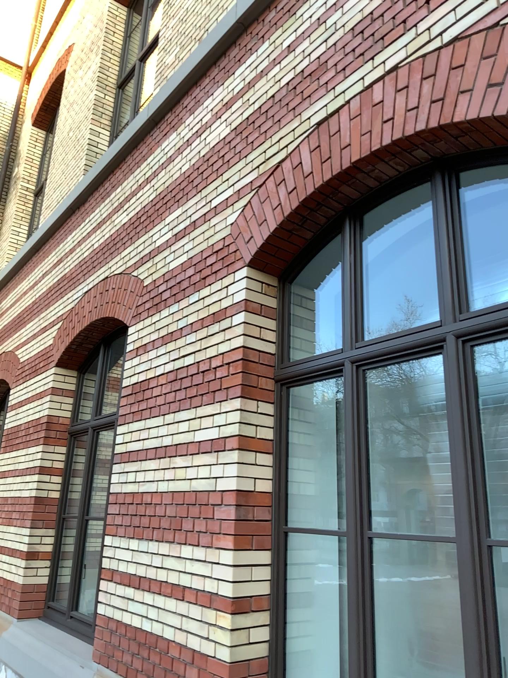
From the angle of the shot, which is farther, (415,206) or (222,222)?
(222,222)

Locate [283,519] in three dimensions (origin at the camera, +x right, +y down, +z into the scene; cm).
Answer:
(16, 102, 306)

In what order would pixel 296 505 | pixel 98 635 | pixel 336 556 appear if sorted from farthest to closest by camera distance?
pixel 98 635 > pixel 296 505 > pixel 336 556

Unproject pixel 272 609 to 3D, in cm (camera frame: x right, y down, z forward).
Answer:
(10, 140, 283)

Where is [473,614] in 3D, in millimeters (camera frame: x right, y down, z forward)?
(793, 1014, 2014)

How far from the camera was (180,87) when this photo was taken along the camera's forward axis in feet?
15.4

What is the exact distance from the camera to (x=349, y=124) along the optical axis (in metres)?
2.83

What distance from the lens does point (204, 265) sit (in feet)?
12.2

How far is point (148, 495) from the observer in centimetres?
355

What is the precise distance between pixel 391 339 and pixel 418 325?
14 centimetres

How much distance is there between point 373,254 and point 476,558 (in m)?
2.07

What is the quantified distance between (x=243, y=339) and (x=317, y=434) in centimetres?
70

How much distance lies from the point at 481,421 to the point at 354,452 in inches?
24.5

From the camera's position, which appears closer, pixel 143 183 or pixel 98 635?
pixel 98 635

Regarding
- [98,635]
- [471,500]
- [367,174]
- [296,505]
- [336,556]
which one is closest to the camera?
[471,500]

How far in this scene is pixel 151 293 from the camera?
14.0 ft

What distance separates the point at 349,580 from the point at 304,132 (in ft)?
7.57

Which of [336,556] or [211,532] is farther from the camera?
[211,532]

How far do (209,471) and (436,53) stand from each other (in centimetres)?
234

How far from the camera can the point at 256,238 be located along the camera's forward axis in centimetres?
322

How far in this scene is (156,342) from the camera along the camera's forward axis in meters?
4.01

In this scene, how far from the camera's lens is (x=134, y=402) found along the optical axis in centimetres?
408

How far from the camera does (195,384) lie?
136 inches
